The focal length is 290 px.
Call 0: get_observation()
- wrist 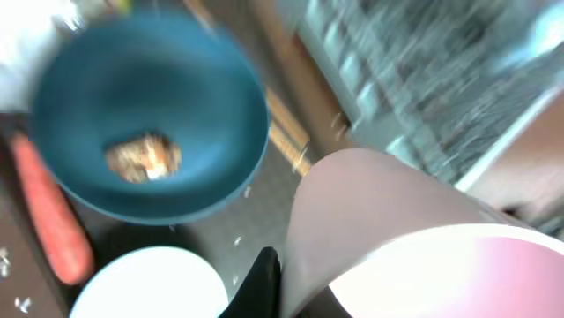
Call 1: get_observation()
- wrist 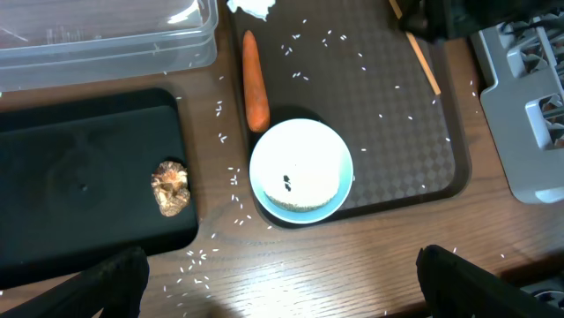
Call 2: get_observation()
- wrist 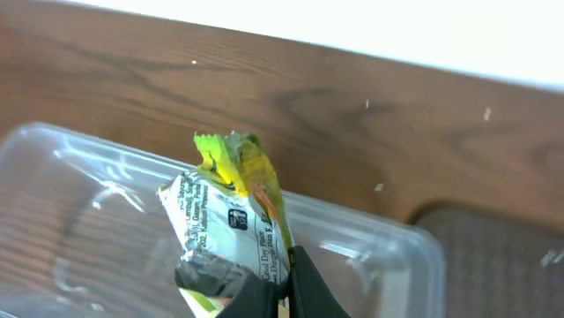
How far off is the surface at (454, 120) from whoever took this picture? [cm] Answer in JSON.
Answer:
{"value_cm": 32.8}
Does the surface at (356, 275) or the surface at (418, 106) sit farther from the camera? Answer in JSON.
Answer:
{"value": "surface at (418, 106)"}
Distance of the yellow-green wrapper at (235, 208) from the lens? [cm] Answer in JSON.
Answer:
{"value_cm": 7.8}
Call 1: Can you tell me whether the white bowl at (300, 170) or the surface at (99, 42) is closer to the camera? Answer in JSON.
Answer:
{"value": "surface at (99, 42)"}
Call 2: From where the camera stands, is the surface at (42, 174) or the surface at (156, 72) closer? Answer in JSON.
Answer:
{"value": "surface at (42, 174)"}
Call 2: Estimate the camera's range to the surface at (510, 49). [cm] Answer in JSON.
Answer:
{"value_cm": 31.5}
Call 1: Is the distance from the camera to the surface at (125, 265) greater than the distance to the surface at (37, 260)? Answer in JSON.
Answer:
{"value": false}
